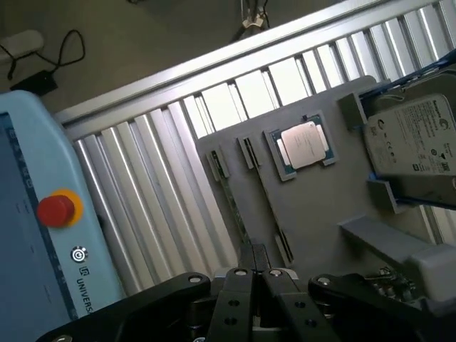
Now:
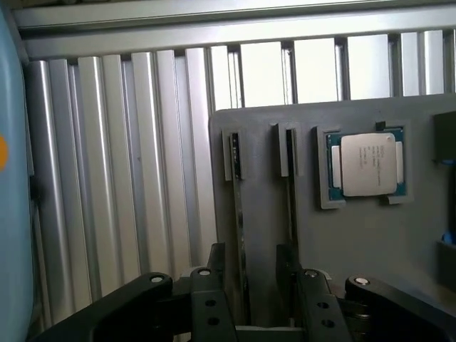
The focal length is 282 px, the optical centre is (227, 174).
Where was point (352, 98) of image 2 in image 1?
[283, 104]
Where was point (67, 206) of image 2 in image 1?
[121, 227]
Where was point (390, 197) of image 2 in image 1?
[324, 161]
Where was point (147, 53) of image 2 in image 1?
[144, 115]
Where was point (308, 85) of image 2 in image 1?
[253, 103]
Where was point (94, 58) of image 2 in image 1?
[111, 128]
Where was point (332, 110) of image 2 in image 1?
[271, 117]
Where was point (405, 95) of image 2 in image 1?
[317, 92]
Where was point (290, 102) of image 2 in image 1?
[245, 119]
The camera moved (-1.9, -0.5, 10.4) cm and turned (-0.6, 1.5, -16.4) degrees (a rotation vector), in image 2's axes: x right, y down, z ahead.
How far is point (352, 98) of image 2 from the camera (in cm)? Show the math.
Match in image 1: (283, 104)
Lens distortion: small
Without the rotation = (283, 104) rotated by (0.6, -1.5, 16.4) degrees = (293, 119)
Parallax in x = 293 - 352 = -59 px
Pixels from centre = 293 - 227 = 66 px
Depth = (focal length * move right - pixels from centre * move ahead) / parallax = (282 * (-1.9) - 66 * 10.4) / (-59) = (-535.8 - 686.4) / (-59) = -1222.2 / (-59) = 20.7 cm
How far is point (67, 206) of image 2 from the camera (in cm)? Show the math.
Match in image 1: (121, 227)
Lens distortion: small
Without the rotation = (121, 227) rotated by (0.6, -1.5, 16.4) degrees = (102, 191)
Parallax in x = 102 - 67 = 35 px
Pixels from centre = 102 - 227 = -125 px
Depth = (focal length * move right - pixels from centre * move ahead) / parallax = (282 * (-1.9) - (-125) * 10.4) / 35 = (-535.8 - (-1300)) / 35 = 764.2 / 35 = 21.8 cm
